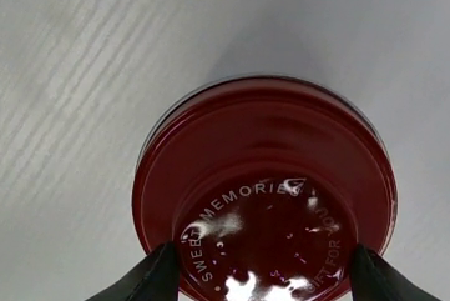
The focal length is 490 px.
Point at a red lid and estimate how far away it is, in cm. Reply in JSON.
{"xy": [267, 177], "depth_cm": 13.0}
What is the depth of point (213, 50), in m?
0.194
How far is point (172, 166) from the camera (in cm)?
13.9
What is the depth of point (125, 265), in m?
0.229
